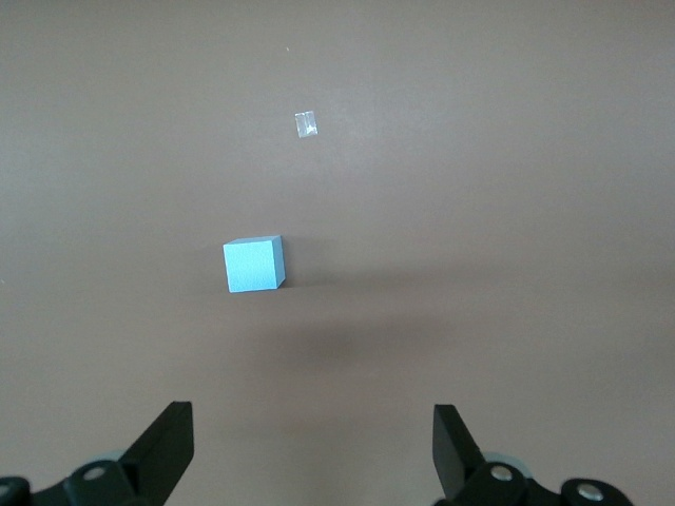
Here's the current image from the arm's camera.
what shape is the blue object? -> a cube
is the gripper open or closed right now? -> open
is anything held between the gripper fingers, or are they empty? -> empty
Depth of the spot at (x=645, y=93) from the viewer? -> Roughly 49.3 centimetres
